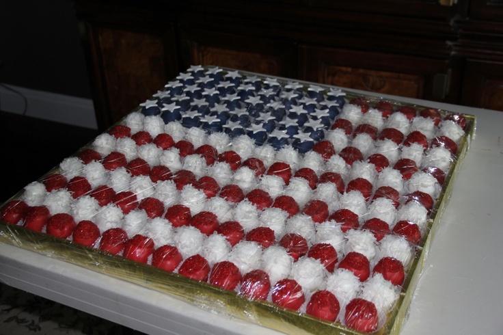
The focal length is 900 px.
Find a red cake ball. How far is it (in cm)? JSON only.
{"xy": [323, 305], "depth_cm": 104.7}
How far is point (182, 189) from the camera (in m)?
1.259
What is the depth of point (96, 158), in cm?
133.9
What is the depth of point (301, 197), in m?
1.236
